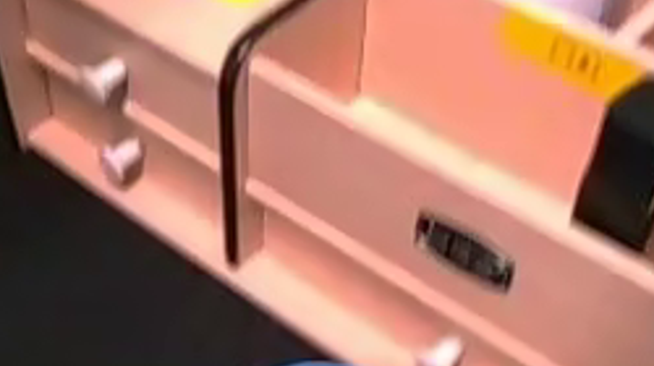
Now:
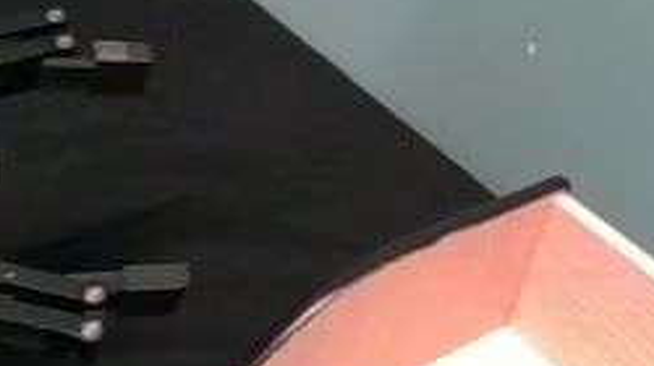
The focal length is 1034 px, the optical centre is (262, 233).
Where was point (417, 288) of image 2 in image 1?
out of view
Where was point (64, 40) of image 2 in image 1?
out of view
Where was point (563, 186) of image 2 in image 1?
out of view
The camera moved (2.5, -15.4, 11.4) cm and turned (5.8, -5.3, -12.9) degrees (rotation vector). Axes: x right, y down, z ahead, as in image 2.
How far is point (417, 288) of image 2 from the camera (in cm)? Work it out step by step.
Match in image 1: out of view, so can't triangulate
Depth ≈ 28.2 cm
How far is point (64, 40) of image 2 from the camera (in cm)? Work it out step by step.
Match in image 1: out of view, so can't triangulate
Depth ≈ 31.4 cm
